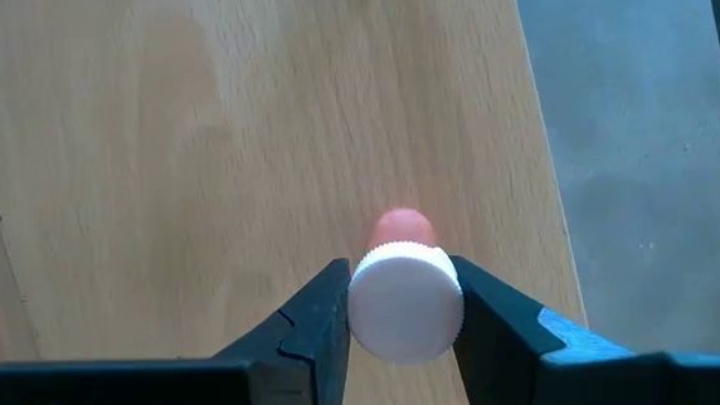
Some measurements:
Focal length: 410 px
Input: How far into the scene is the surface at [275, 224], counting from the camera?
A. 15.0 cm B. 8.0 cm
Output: A. 15.0 cm
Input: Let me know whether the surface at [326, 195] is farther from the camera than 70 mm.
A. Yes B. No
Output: A. Yes
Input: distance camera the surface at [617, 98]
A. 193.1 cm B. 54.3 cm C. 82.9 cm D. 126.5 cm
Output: D. 126.5 cm
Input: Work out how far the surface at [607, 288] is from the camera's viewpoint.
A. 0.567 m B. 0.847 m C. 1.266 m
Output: C. 1.266 m
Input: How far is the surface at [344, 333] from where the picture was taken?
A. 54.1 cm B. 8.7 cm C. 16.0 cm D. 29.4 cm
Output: B. 8.7 cm
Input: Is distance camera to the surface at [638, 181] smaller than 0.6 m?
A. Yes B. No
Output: B. No
